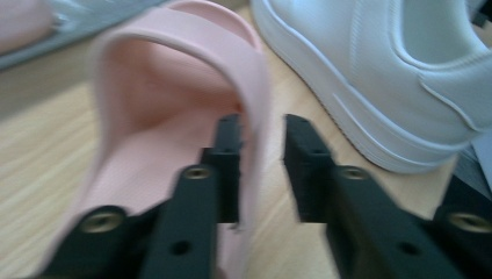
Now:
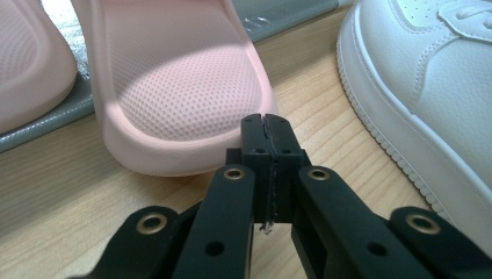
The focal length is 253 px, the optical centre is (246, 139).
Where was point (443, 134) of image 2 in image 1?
[304, 34]
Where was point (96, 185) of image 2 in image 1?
[79, 84]
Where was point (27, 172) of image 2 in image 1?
[29, 79]
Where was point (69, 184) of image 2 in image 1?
[60, 84]
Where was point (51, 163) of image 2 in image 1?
[45, 73]
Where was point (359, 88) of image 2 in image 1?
[262, 22]
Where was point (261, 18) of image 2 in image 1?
out of view
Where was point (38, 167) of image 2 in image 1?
[37, 76]
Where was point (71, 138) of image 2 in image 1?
[56, 60]
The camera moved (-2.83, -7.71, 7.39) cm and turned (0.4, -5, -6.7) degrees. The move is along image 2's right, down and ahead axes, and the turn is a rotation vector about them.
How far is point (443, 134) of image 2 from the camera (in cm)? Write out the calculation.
Match in image 1: (304, 34)
Lens distortion: small
Corrected for the turn = (304, 34) rotated by (-0.4, 5, 6.7) degrees = (340, 42)
Disparity in x = 340 − 443 = -103 px
Pixels from centre = 340 − 246 = 94 px
Depth = (focal length × move right − pixels from centre × move ahead) ÷ disparity = (253 × (-2.83) − 94 × 7.39) ÷ (-103) = (-715.99 − 694.66) ÷ (-103) = -1410.65 ÷ (-103) = 13.7 cm
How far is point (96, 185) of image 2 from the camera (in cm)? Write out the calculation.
Match in image 1: (79, 84)
Lens distortion: small
Corrected for the turn = (79, 84) rotated by (-0.4, 5, 6.7) degrees = (116, 72)
Disparity in y = 72 − 185 = -113 px
Pixels from centre = 72 − 139 = -67 px
Depth = (focal length × move down − pixels from centre × move ahead) ÷ disparity = (253 × (-7.71) − (-67) × 7.39) ÷ (-113) = (-1950.63 − (-495.13)) ÷ (-113) = -1455.5 ÷ (-113) = 12.9 cm
